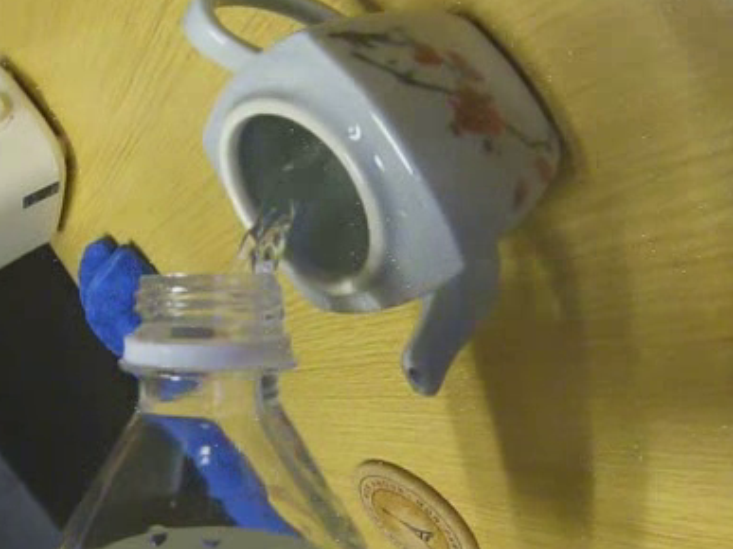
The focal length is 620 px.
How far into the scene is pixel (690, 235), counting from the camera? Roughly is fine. 13 centimeters
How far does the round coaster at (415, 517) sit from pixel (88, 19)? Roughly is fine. 34 centimeters
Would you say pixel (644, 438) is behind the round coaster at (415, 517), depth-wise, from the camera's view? No
